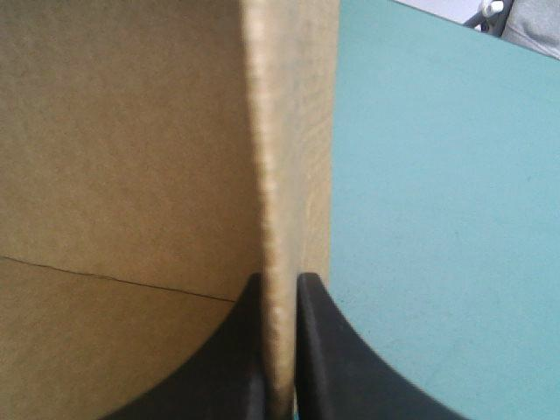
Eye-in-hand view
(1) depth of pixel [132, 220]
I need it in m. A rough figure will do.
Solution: about 0.19 m
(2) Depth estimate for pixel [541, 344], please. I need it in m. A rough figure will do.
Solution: about 0.35 m
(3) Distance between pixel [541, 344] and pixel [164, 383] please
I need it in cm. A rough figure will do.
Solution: about 38 cm
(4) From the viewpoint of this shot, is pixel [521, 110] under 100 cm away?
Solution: yes
